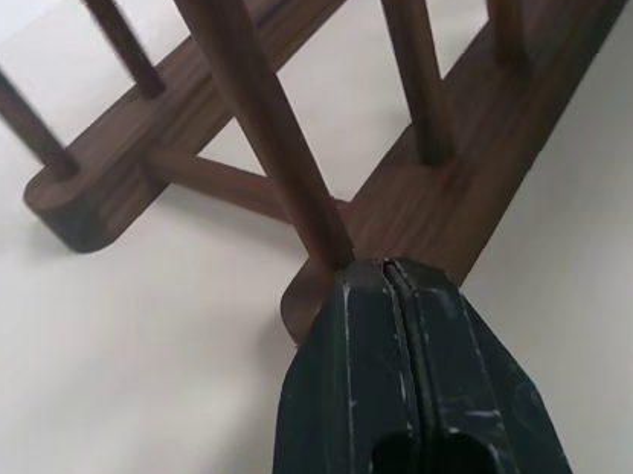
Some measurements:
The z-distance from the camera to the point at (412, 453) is 63 millimetres.
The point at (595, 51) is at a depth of 166 millimetres.
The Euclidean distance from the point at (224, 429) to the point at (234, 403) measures 6 millimetres.
